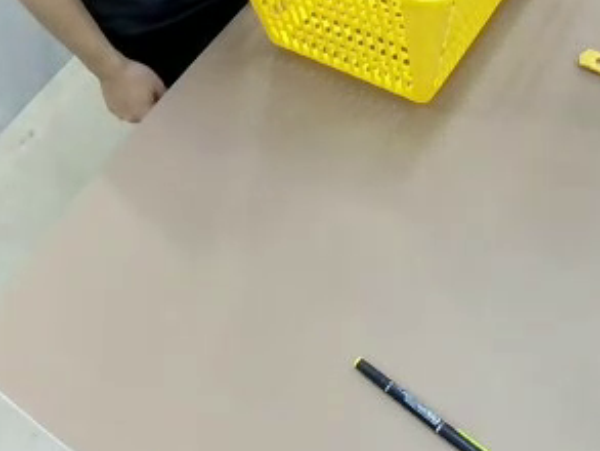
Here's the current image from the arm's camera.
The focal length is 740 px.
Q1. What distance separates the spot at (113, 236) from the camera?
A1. Approximately 68.1 cm.

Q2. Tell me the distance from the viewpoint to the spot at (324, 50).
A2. Approximately 70.1 cm.

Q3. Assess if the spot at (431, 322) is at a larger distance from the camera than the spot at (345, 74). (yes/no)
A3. No.

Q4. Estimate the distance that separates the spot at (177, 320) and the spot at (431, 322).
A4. Approximately 21.6 cm.

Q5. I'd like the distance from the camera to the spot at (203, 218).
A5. Approximately 67.7 cm.

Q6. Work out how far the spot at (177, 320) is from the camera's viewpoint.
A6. Approximately 63.1 cm.

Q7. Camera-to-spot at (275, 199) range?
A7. Approximately 67.7 cm.

